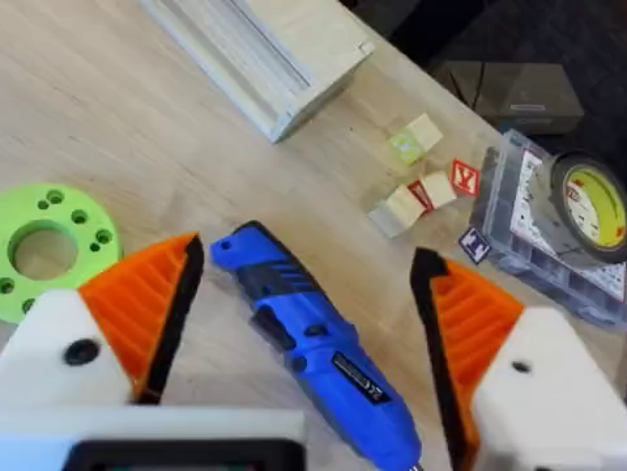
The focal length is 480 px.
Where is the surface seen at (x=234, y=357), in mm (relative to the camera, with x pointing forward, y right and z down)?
(332, -55, 85)

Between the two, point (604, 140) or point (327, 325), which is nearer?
point (327, 325)

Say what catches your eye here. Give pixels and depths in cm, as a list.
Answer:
- tape roll [559,216]: 43.0 cm
- blue screwdriver [318,347]: 31.6 cm

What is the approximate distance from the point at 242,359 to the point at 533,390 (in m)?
0.250

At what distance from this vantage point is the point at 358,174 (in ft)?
1.394

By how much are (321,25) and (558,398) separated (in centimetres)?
35.1

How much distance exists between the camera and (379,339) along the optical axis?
0.386 m

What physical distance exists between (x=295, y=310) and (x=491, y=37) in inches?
81.74

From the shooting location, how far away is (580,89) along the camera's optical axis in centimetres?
219.5

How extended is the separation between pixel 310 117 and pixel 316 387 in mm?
229

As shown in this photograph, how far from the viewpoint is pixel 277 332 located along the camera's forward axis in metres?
0.319

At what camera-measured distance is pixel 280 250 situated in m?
0.330

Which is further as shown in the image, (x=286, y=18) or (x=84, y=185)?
(x=286, y=18)

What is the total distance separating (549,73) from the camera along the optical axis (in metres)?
1.918

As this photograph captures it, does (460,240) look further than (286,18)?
Yes

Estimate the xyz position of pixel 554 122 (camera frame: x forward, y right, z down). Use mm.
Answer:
(1892, 938, -442)

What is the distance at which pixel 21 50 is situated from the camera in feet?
1.082

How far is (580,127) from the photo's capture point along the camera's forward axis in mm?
2101
